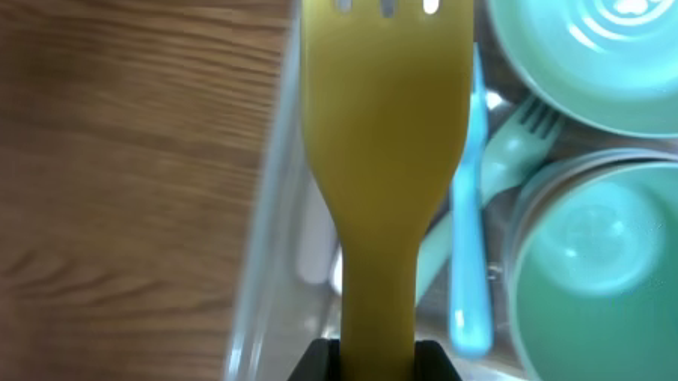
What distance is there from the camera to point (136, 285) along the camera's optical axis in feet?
1.032

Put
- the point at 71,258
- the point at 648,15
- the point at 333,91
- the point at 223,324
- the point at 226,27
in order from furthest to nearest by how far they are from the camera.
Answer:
the point at 71,258 → the point at 223,324 → the point at 226,27 → the point at 648,15 → the point at 333,91

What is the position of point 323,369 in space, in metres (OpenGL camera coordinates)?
(-0.002, -0.029, -0.079)

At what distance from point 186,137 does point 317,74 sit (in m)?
0.218

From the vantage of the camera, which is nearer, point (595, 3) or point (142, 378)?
point (595, 3)

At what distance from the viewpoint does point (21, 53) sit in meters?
0.306

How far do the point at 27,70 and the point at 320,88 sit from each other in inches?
11.58

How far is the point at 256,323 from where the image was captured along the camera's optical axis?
0.295 metres

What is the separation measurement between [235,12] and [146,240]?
146 mm

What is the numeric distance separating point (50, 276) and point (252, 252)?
14.7 centimetres

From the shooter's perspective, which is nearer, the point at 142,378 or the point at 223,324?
the point at 223,324

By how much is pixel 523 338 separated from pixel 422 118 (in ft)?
0.261

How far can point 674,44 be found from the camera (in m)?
0.191

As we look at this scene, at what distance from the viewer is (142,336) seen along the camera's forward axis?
1.052ft

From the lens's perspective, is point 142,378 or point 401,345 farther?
point 142,378

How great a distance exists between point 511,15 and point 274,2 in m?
0.127

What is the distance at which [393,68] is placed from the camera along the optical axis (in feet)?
0.279

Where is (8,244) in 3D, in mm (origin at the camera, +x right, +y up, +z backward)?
(-218, -36, -337)

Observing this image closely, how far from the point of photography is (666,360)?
0.479 feet

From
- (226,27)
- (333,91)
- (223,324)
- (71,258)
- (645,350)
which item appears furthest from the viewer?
(71,258)

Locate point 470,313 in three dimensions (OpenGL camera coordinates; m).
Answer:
(0.070, -0.065, -0.253)

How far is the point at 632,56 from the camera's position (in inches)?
7.75

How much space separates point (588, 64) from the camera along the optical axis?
20.1 centimetres
